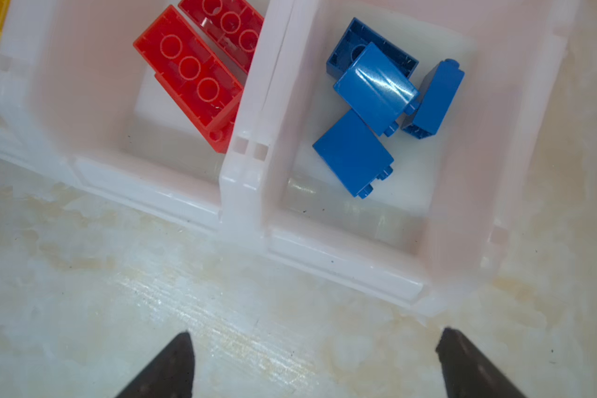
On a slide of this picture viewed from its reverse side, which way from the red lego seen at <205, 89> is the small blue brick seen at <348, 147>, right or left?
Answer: left
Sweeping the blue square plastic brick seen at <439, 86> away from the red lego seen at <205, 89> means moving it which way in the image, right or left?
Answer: right
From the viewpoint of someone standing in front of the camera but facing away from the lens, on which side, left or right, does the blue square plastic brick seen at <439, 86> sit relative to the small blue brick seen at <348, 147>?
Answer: right
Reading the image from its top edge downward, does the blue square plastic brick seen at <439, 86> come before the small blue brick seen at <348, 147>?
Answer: yes
